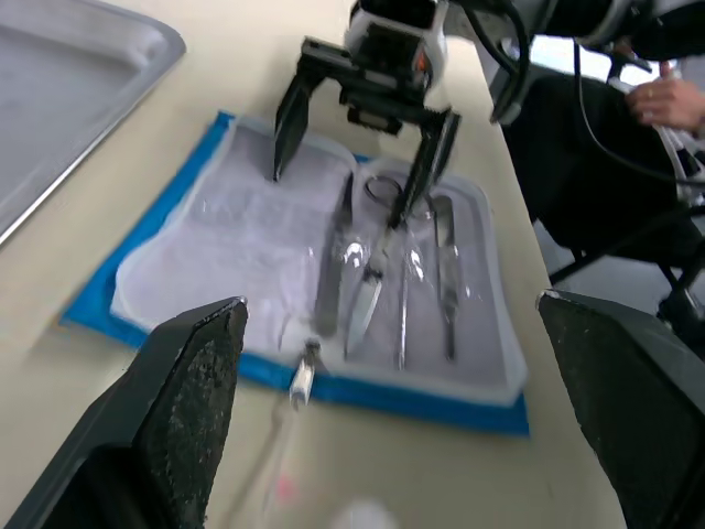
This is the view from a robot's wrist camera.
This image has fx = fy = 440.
At what distance from the camera does the point at [102, 131] appear?
A. 9.3 in
B. 2.8 in
C. 1.6 in
D. 5.1 in

A. 9.3 in

I want the one farther from the camera, the point at [34, 173] or the point at [185, 152].
A. the point at [185, 152]
B. the point at [34, 173]

A. the point at [185, 152]

Distance from the point at [302, 363] to the point at [185, 152]?
A. 5.8 in
B. 2.7 in
C. 12.4 in
D. 1.3 in

A. 5.8 in

How long would a straight line from the point at [102, 131] to the point at [313, 419] be?
A. 13.8 in
B. 7.6 in

B. 7.6 in

In terms of distance from the camera, does the point at [302, 363] exceed the point at [315, 131]?
A. Yes
B. No

B. No

The point at [111, 75] and the point at [313, 419]: which is further from the camera?
A. the point at [313, 419]
B. the point at [111, 75]

B. the point at [111, 75]

I need the actual distance from the point at [111, 75] to the point at [315, 131], not the on-screen one.
A. 29.5 in
B. 16.9 in
C. 5.6 in
D. 9.7 in

C. 5.6 in

